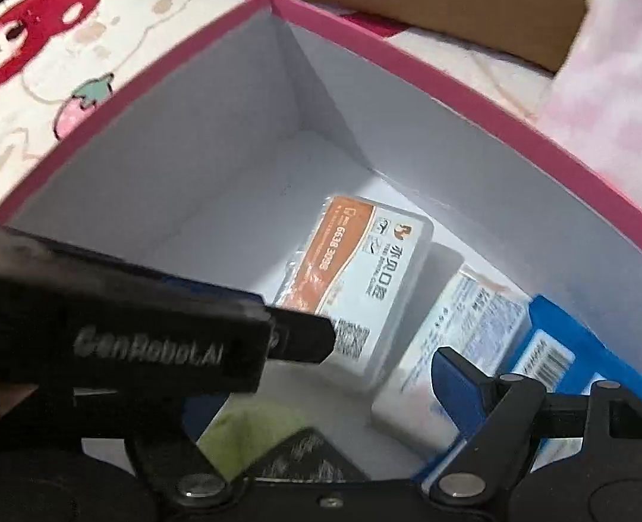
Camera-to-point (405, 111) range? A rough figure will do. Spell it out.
nineteen centimetres

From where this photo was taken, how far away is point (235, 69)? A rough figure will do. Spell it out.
twenty-two centimetres

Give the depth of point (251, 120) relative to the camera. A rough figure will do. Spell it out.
twenty-five centimetres

